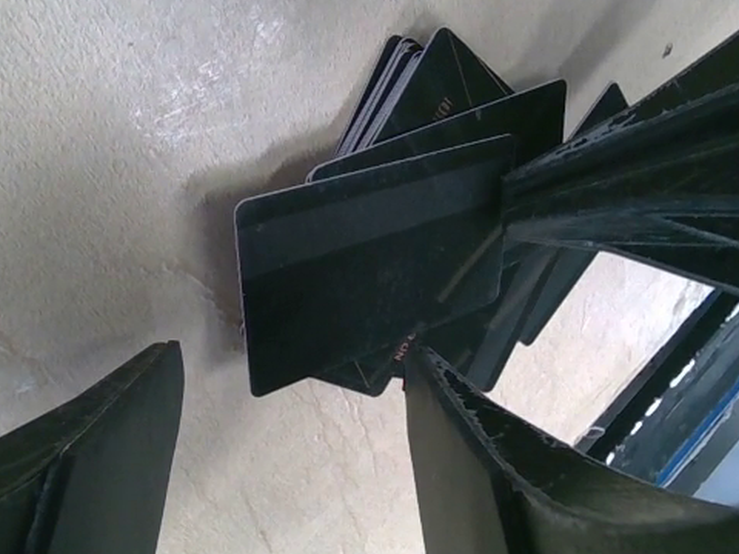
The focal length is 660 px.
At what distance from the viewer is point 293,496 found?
0.21 metres

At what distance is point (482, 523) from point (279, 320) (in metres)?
0.09

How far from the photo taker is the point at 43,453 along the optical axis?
82 mm

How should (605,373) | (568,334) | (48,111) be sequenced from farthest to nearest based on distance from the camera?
(605,373) > (568,334) > (48,111)

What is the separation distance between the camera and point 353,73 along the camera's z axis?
0.16 metres

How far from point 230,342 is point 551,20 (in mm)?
130

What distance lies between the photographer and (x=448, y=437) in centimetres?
9.7

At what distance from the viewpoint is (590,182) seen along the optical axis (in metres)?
0.16

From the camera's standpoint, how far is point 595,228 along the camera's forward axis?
170 mm

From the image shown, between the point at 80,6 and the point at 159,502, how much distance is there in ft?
0.31

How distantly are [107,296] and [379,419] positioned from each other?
10.7cm

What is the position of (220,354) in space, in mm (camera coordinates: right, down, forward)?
(-39, 20, 172)

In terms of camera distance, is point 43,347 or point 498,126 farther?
point 498,126

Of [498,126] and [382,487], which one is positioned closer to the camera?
[498,126]

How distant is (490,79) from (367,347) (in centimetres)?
7.9

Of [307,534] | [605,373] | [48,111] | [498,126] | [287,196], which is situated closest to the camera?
[48,111]

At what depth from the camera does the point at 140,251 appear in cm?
14.6

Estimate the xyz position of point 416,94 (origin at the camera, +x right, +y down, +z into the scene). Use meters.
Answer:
(0.011, -0.045, 0.161)

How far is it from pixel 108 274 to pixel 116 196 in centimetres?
1.8

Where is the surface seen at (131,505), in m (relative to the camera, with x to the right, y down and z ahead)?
(-0.038, 0.036, 0.105)

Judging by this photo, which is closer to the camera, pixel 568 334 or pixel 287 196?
pixel 287 196

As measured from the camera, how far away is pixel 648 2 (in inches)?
8.46

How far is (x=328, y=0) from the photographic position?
14.8 centimetres
